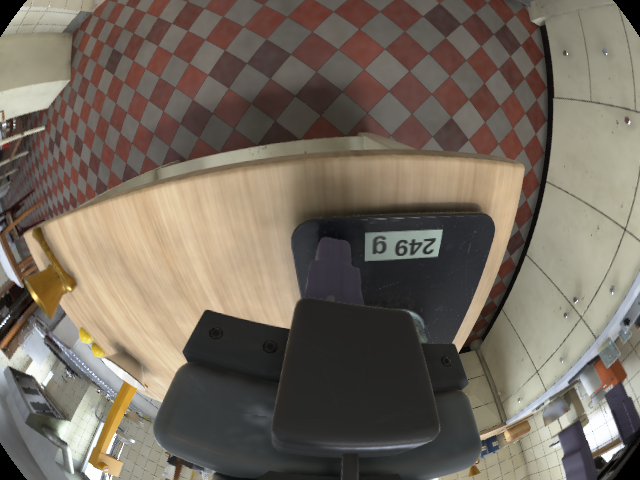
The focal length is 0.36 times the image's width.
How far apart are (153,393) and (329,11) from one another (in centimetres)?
168.0

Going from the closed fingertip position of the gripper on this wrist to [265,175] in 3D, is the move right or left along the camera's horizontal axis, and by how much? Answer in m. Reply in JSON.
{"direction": "left", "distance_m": 0.048}

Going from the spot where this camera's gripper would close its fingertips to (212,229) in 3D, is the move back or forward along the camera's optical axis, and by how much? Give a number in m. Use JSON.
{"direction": "forward", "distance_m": 0.029}

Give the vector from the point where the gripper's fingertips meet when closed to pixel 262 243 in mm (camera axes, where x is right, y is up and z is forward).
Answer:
(-57, 8, 33)

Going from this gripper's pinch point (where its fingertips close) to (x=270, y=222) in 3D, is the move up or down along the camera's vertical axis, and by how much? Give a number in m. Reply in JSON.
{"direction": "up", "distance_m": 0.025}

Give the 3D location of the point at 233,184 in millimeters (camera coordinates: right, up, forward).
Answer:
(-67, 43, 166)

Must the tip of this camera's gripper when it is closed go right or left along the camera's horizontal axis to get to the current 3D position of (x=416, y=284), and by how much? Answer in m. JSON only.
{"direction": "right", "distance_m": 0.074}

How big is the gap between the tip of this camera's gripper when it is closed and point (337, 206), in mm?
39

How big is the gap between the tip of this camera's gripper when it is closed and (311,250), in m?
0.019

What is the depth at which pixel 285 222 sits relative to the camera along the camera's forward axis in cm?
17.9

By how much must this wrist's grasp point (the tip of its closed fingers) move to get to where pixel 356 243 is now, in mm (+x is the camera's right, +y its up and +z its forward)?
(18, 8, 7)

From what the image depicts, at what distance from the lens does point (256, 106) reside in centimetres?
86.2

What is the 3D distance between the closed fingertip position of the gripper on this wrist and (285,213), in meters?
0.050

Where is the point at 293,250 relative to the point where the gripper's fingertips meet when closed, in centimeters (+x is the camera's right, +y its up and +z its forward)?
(-2.8, 0.3, 1.3)

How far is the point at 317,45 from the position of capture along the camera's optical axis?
2.345 ft

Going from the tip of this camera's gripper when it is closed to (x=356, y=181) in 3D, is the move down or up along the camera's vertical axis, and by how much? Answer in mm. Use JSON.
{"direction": "up", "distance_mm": 53}

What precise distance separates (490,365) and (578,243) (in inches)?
47.71

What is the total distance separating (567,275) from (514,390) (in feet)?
2.916

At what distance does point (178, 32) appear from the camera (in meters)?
0.639

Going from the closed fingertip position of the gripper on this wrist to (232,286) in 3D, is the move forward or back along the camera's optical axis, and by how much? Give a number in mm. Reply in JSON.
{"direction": "forward", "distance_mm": 61}
